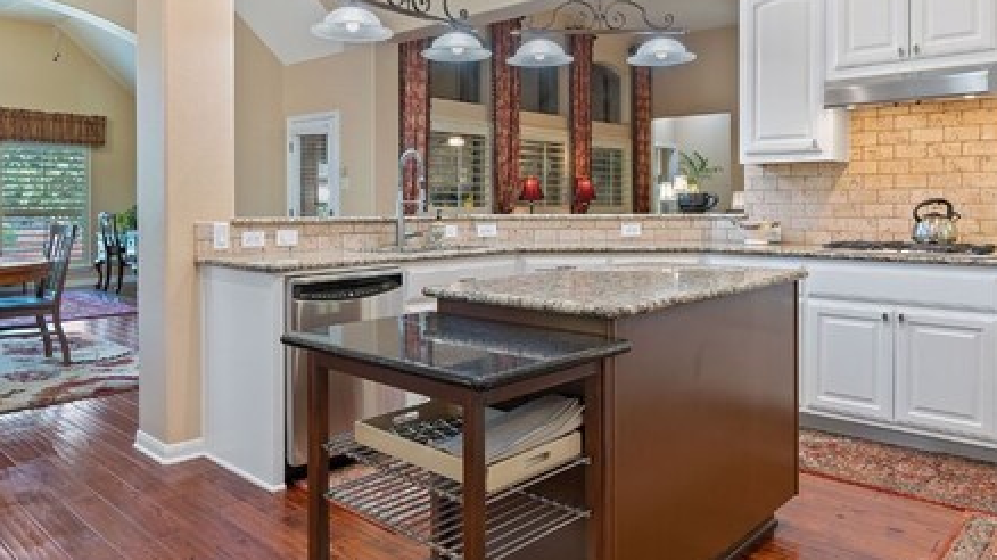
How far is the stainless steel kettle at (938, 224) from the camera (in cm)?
376.0
